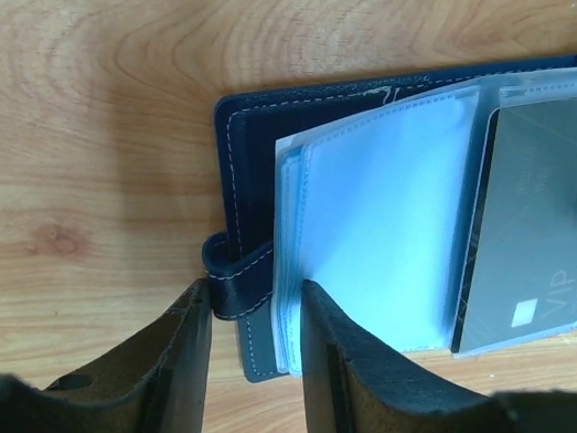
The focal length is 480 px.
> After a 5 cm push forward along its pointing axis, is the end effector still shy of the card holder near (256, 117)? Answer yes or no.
no
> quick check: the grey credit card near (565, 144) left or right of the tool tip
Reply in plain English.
Going by the photo, right.
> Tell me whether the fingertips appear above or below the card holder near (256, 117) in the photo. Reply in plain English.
In the photo, the fingertips are below the card holder near (256, 117).
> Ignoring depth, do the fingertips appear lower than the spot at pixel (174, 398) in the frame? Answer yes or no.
No.
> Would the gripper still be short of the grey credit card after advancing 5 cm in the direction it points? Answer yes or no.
no
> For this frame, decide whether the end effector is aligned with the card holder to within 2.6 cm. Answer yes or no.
no
